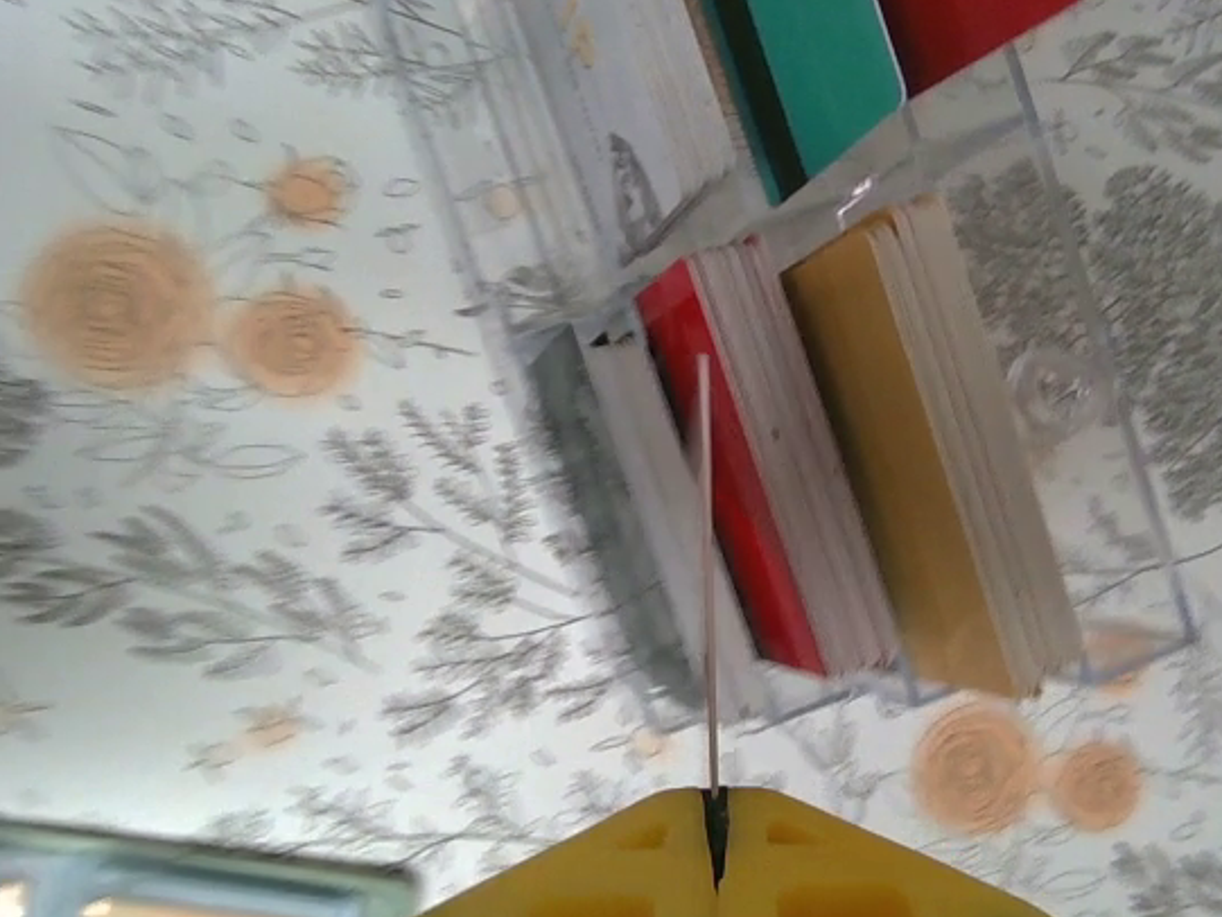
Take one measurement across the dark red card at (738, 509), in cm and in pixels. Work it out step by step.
Actual size ≈ 8.1 cm
Edge pixels: (660, 277), (791, 664)
Size in the image = sqrt((791 - 660)^2 + (664 - 277)^2) = 409 px
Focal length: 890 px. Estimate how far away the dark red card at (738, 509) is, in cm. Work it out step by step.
Distance from the camera = focal length * actual size / size in the image = 890 * 8.1 / 409 = 17.6 cm
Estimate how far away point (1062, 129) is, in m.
0.259
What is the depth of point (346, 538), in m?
0.225
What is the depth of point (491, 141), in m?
0.230
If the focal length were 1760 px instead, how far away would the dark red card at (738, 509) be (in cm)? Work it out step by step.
Distance from the camera = focal length * actual size / size in the image = 1760 * 8.1 / 409 = 34.9 cm
